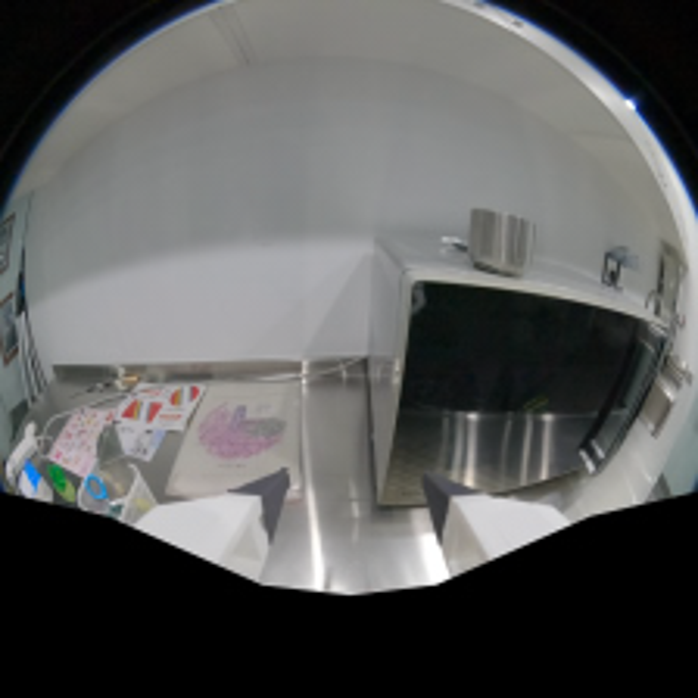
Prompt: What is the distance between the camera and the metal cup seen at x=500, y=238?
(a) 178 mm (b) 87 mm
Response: (a)

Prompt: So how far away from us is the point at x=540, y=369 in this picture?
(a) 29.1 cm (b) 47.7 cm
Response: (a)

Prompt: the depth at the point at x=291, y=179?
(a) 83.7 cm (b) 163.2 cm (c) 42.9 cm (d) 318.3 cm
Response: (c)

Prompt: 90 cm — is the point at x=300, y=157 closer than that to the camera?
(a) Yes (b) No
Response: (a)

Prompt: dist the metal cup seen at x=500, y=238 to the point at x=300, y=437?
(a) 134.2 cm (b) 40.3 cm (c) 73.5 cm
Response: (b)

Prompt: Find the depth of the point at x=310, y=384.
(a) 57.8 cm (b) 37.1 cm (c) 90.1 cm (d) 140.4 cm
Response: (a)

